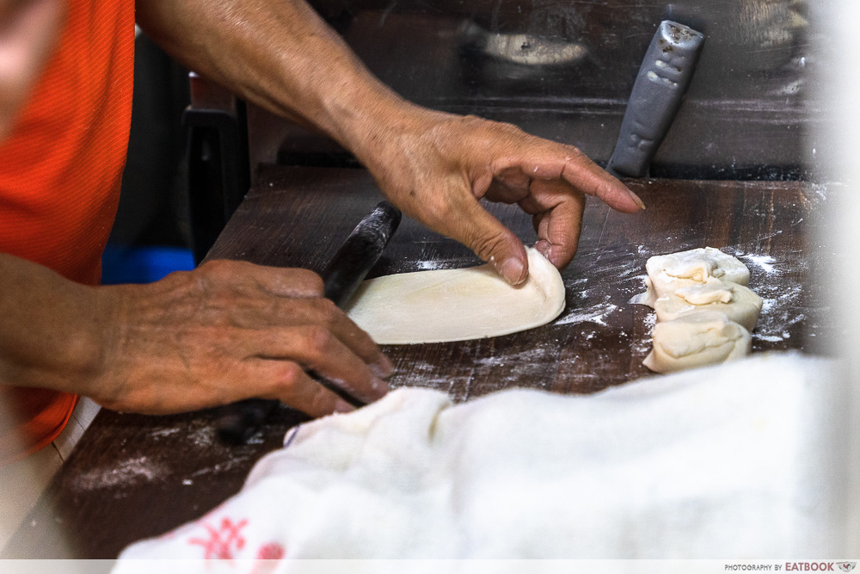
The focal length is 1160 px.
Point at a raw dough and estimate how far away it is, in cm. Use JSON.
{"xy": [457, 304], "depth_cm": 74.6}
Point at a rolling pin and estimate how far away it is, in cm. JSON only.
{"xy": [334, 291], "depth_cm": 71.8}
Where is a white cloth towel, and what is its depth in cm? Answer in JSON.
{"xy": [545, 478], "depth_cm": 55.0}
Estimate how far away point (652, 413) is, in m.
0.576
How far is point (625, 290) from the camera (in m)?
0.759
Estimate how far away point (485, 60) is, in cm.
90.0
